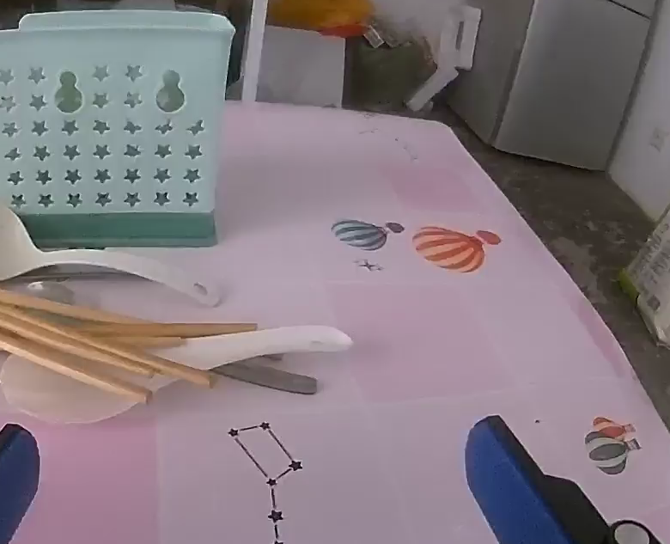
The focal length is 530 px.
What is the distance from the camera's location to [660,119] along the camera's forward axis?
6.050ft

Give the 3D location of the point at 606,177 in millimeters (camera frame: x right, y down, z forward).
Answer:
(1268, -431, 2195)

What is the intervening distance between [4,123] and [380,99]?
1.98m

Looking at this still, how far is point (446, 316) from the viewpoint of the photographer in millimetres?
338

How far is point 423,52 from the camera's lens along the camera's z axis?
6.935ft

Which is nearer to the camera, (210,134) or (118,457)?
(118,457)

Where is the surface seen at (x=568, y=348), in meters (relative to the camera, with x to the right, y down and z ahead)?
(0.163, 0.051, 0.339)

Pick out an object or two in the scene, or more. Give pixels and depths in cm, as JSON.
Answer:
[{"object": "wooden chopsticks", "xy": [14, 320], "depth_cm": 22.3}, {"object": "pink balloon-print bench", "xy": [100, 540], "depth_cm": 16.9}, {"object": "mint-green star-punched plastic holder", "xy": [78, 136], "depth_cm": 27.6}]

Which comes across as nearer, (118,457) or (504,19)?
(118,457)

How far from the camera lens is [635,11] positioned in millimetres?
1676

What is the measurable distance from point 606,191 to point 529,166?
0.39 meters

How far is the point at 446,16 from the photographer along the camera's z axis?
2219 mm

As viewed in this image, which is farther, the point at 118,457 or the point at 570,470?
the point at 570,470

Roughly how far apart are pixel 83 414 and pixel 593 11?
212.1 centimetres

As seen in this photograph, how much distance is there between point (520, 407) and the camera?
282 millimetres

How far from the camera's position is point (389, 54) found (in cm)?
197.4

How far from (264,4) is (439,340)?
3.041 ft

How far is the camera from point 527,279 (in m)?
0.40
